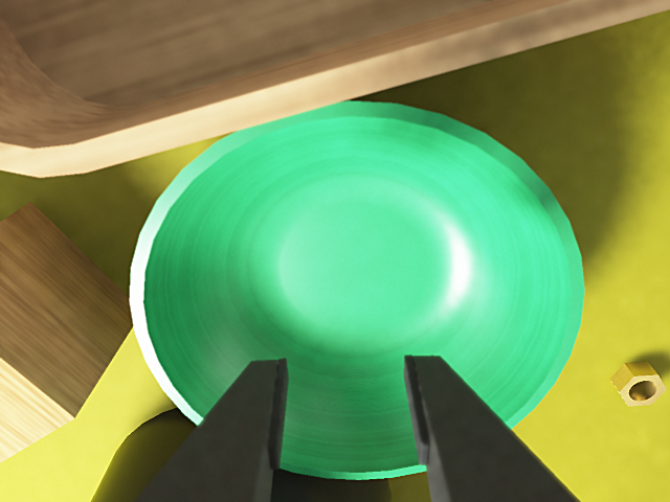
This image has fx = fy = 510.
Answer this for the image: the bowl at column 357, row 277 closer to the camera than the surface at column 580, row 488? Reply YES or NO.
YES
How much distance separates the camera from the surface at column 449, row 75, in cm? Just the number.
12.7
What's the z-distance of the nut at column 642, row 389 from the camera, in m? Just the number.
0.169
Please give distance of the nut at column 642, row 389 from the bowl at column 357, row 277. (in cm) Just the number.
10.5
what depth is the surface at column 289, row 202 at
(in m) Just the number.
0.140
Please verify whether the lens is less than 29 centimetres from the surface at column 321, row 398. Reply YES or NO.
YES
